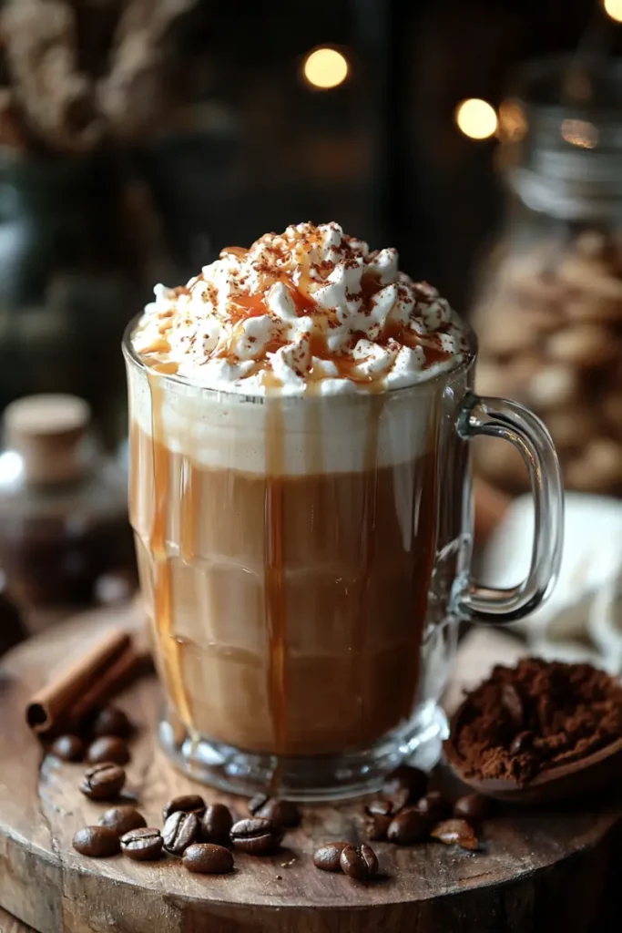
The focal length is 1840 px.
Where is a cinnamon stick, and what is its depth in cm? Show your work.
Pixel: (85, 683)
Opposite edges: (31, 727), (134, 645)
Size in pixels = sqrt((134 - 31)^2 + (727 - 645)^2) = 132 px
Physical size ≈ 3.6 cm
Distance = focal length * physical size / size in pixels = 1840 * 3.6 / 132 = 50.2 cm
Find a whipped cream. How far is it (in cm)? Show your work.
Pixel: (300, 318)
Opposite edges: (138, 323), (457, 318)
Size in pixels = sqrt((457 - 138)^2 + (323 - 318)^2) = 319 px
Physical size ≈ 7.6 cm
Distance = focal length * physical size / size in pixels = 1840 * 7.6 / 319 = 43.8 cm
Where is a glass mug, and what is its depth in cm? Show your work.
Pixel: (314, 569)
Opposite edges: (221, 784), (471, 337)
Size in pixels = sqrt((471 - 221)^2 + (784 - 337)^2) = 512 px
Physical size ≈ 12.5 cm
Distance = focal length * physical size / size in pixels = 1840 * 12.5 / 512 = 44.9 cm
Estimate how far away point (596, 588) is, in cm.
53.3
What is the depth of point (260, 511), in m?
0.432
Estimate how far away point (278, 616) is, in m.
0.445
